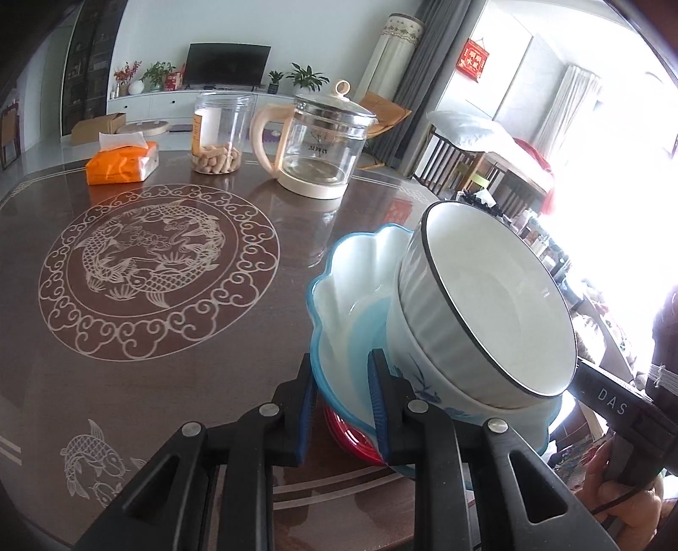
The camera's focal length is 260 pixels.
Estimate how far from the lens pixel x=367, y=399 is. In centimeters, please.
10.3
Distance of pixel x=341, y=197 from the lens, in centimeters?
49.5
What's the z-distance of pixel x=470, y=429 from the camera, in centimeters?
7.0
Work out how far pixel x=395, y=183 is from pixel x=470, y=429. In centimeters, please.
69.1
